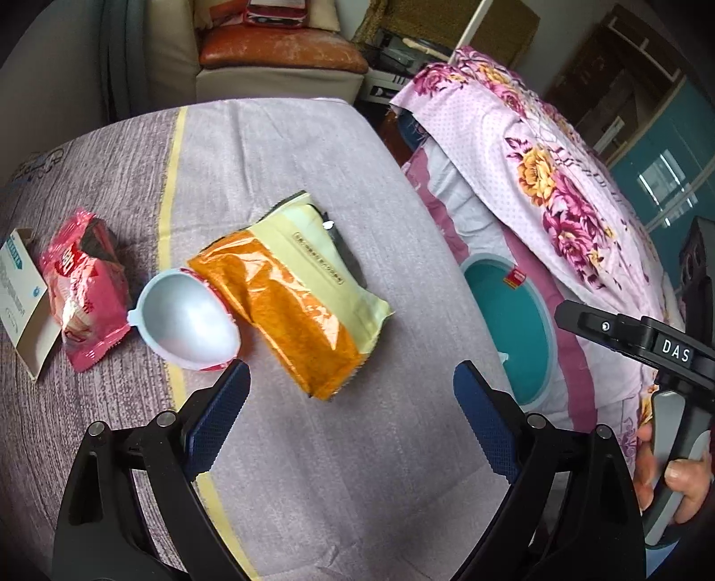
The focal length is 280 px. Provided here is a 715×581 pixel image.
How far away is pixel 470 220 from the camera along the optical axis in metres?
0.555

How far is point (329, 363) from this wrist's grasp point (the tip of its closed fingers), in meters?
0.023

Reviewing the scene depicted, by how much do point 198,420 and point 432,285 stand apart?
0.207 m

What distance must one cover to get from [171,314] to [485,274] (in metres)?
0.412

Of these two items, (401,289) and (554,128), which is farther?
(554,128)

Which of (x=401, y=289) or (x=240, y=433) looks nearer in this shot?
(x=240, y=433)

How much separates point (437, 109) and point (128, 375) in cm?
71.2

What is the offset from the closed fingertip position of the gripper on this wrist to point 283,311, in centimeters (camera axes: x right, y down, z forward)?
(-3.8, -2.3, 2.8)

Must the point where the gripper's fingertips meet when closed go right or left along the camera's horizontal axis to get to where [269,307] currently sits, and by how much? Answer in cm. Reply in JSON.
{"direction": "left", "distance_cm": 4.6}

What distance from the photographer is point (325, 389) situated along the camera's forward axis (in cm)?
13.8

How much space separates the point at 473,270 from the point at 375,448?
30.3 cm

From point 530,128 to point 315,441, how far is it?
0.703 meters

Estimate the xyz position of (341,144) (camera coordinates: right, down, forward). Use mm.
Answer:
(-9, -171, 289)

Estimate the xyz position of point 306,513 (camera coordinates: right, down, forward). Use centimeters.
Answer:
(-2.6, 13.6, 12.6)

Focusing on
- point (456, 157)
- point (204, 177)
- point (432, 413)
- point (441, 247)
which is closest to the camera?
point (432, 413)

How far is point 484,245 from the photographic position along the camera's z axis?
1.762ft

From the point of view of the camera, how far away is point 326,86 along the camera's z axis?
0.820 metres

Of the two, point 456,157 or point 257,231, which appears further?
point 456,157

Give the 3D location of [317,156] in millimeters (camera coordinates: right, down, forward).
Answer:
(-33, -143, 266)

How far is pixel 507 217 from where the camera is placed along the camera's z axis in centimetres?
43.9

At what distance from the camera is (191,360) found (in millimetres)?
136

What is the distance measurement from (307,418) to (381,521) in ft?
0.300

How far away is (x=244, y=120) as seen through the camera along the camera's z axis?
0.859 feet

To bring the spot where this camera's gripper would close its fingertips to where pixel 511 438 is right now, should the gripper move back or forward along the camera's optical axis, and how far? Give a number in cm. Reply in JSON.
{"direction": "back", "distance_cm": 6.9}

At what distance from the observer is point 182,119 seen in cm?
23.5

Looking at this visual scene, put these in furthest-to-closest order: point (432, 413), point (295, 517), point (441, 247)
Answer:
1. point (441, 247)
2. point (432, 413)
3. point (295, 517)

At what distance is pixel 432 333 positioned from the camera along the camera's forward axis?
0.212m
